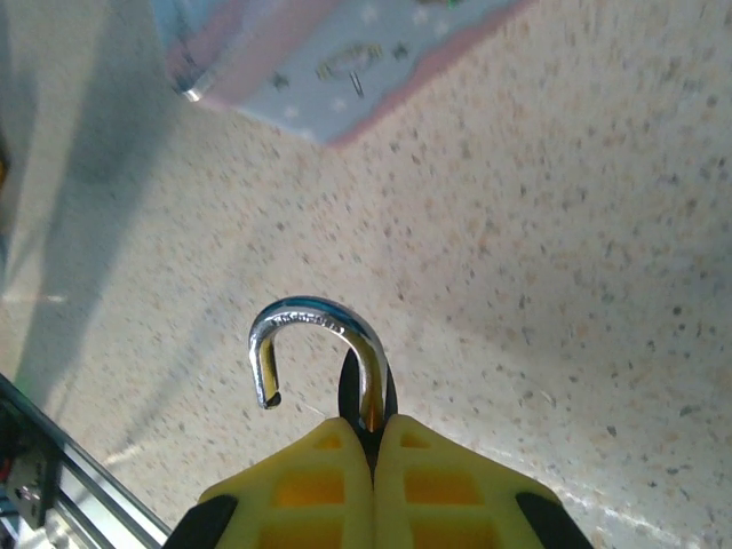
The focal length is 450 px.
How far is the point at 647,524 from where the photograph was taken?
12.8 centimetres

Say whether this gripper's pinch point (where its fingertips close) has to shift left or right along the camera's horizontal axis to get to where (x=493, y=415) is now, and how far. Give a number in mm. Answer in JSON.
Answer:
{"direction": "right", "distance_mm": 42}

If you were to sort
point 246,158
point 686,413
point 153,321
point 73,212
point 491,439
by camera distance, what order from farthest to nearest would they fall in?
1. point 73,212
2. point 153,321
3. point 246,158
4. point 491,439
5. point 686,413

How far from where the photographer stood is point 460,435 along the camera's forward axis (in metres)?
0.162

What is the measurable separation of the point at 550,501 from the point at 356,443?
0.109ft

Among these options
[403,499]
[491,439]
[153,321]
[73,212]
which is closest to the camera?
[403,499]

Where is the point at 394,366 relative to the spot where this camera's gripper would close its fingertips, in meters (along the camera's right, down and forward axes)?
(0.009, 0.000, 0.086)

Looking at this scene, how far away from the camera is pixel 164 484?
26.9 cm

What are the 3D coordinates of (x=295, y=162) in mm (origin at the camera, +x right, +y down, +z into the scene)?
(-35, -56, 215)

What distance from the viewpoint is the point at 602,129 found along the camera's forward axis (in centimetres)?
13.8

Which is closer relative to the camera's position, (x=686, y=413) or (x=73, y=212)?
(x=686, y=413)

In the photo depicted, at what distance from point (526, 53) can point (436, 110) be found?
37 millimetres

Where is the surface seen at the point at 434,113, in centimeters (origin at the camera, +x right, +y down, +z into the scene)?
(2.6, -6.4, 17.3)

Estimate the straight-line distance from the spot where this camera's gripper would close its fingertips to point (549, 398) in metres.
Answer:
0.078

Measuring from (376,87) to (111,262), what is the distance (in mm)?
246

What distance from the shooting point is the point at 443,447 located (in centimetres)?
7.7

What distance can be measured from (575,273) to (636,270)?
0.055 feet

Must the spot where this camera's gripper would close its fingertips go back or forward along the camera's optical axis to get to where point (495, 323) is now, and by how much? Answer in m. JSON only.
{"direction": "forward", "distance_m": 0.063}

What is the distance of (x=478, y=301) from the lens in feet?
0.525

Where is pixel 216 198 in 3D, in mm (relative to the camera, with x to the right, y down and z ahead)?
(-84, -45, 250)

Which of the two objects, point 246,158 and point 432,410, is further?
point 246,158

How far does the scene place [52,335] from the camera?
1.224 ft

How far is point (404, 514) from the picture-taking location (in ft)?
0.194

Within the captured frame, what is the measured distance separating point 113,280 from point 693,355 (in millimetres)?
332

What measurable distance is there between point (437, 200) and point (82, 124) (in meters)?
0.327

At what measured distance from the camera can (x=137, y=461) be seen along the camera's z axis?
0.287m
